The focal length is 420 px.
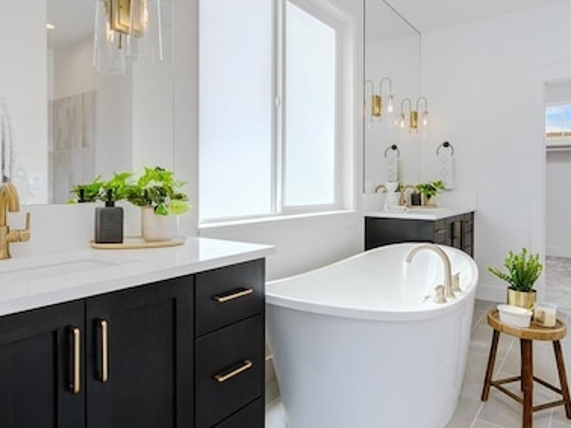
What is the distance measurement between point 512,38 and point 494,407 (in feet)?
10.7

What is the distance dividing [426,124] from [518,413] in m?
2.96

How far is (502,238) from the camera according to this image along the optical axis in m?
3.90

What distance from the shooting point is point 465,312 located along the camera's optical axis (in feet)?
6.41

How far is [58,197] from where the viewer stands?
1.56 m

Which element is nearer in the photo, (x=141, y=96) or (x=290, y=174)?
(x=141, y=96)

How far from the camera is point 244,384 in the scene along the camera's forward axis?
1497 millimetres

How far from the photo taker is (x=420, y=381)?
1.76 metres

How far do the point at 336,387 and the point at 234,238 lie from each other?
2.84ft

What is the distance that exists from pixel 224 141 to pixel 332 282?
41.6 inches

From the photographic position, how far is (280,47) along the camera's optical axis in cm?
260

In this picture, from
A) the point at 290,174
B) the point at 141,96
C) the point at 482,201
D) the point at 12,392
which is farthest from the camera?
the point at 482,201

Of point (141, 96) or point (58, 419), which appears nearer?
point (58, 419)

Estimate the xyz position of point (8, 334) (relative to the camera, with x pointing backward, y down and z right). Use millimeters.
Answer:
(-932, 250, -578)

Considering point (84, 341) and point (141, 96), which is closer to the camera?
point (84, 341)

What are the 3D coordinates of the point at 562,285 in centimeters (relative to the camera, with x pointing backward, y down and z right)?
(-443, 77, 303)

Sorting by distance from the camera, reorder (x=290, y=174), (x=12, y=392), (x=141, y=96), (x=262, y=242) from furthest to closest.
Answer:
(x=290, y=174)
(x=262, y=242)
(x=141, y=96)
(x=12, y=392)

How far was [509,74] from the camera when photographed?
376 cm

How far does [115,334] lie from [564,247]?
22.0 ft

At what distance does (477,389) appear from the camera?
2310mm

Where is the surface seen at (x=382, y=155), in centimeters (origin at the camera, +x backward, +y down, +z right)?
(-366, -54, 88)

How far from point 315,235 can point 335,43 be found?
1493mm

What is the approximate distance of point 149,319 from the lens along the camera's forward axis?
1184mm
